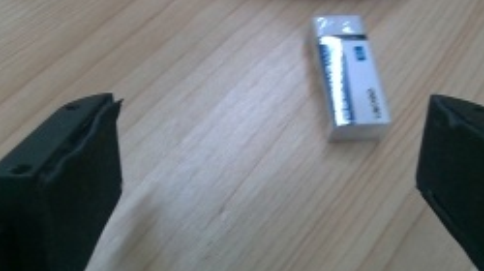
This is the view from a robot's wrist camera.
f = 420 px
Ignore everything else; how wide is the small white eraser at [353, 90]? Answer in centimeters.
1.8 centimeters
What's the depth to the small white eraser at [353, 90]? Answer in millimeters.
130 millimeters
